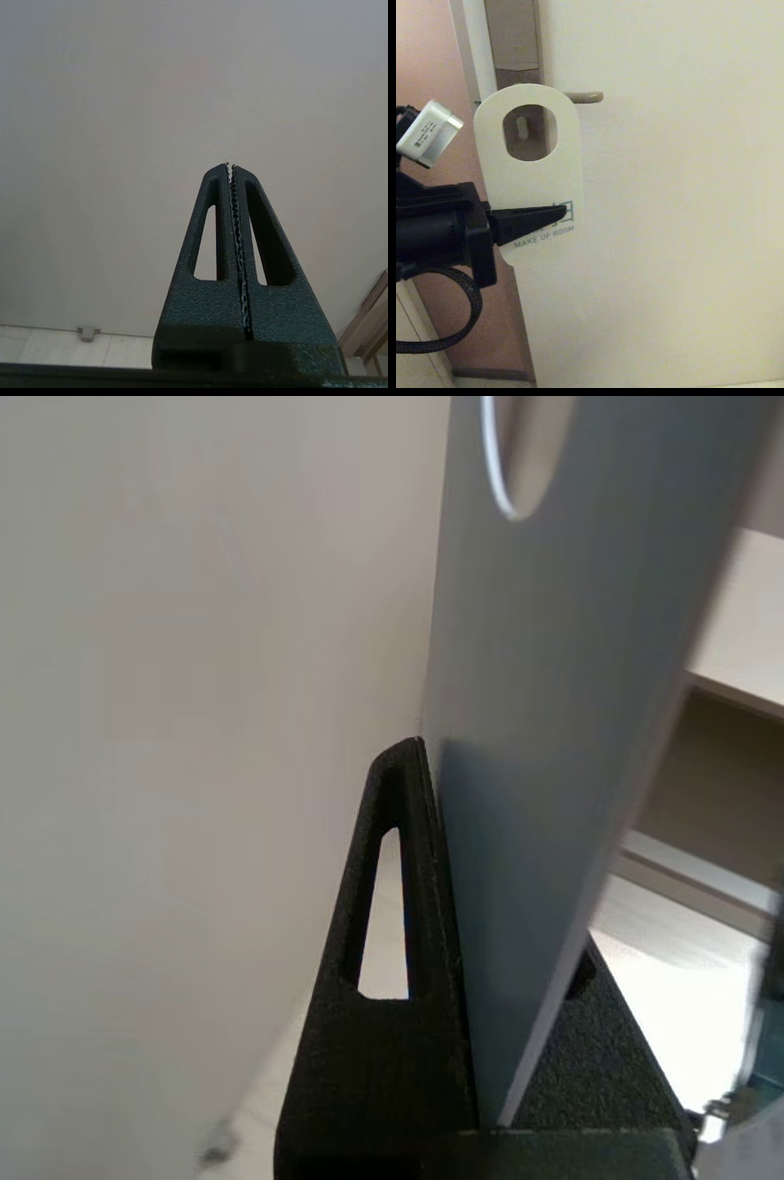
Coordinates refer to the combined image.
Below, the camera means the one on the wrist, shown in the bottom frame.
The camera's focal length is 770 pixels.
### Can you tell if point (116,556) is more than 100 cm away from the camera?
No

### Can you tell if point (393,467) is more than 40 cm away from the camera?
Yes

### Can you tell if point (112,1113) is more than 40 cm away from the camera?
Yes

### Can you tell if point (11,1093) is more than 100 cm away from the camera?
No

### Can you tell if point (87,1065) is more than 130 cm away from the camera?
No

